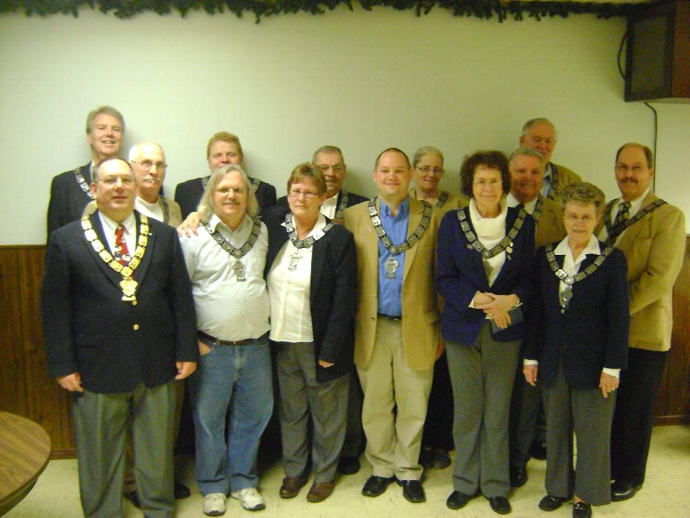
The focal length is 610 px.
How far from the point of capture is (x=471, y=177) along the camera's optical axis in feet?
9.52

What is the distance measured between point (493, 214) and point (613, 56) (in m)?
1.83

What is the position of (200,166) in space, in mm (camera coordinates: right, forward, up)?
(-838, 3523, 538)

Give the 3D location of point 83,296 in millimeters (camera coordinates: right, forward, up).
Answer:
(-1048, 2438, -151)

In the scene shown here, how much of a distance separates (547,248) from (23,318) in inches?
111

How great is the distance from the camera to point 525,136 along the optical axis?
3496 millimetres

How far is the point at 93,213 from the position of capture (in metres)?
2.48

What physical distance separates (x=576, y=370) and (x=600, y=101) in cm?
204

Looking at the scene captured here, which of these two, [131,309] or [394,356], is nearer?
[131,309]

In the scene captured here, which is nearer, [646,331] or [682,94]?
[646,331]

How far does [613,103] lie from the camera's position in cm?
388

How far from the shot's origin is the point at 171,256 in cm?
257

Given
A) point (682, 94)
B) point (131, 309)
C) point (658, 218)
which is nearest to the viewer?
point (131, 309)

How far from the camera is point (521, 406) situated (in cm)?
301

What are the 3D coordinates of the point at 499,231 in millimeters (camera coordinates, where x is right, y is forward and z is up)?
(694, 2721, 125)

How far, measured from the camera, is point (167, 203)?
3072mm

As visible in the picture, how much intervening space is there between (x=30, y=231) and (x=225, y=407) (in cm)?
158

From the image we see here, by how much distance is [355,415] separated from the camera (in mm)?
3369

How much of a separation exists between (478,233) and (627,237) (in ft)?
2.66

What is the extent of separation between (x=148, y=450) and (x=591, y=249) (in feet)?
6.91

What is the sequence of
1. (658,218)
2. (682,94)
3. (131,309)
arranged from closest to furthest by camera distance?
(131,309)
(658,218)
(682,94)

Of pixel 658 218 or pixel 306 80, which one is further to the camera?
pixel 306 80

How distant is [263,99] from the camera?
139 inches
